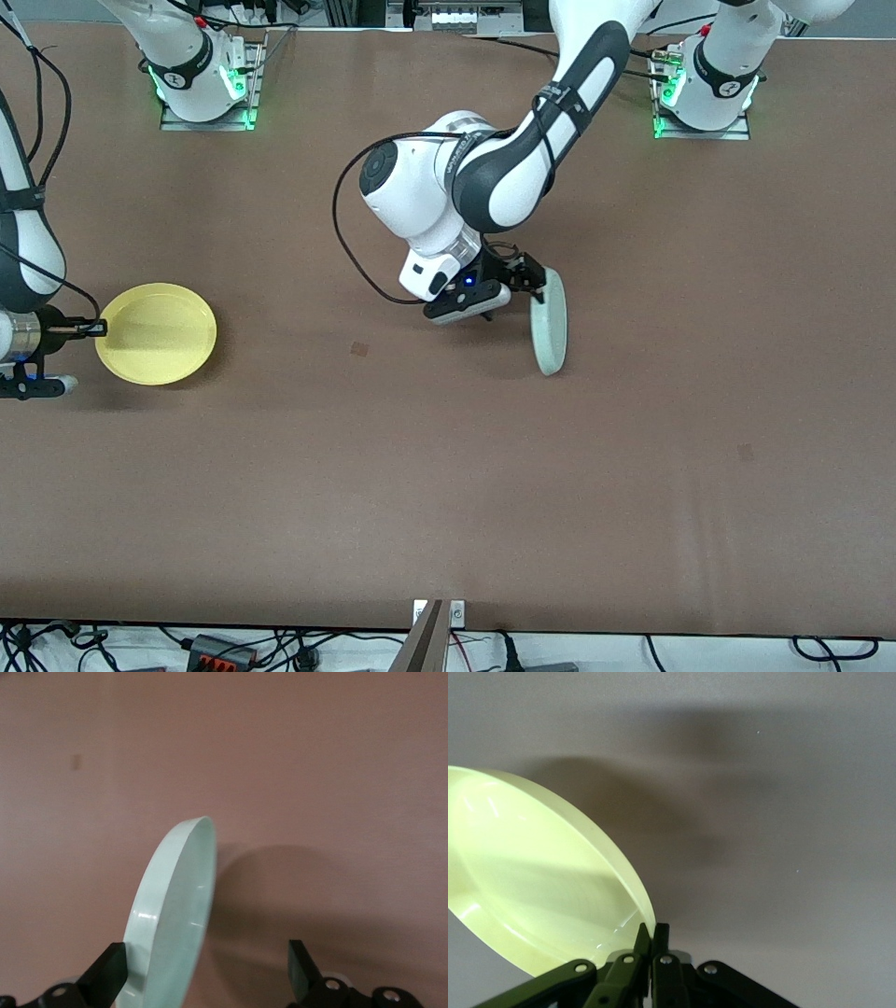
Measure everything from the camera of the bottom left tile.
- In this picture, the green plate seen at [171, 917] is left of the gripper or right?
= left
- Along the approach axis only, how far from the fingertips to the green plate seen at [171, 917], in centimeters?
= 7.3
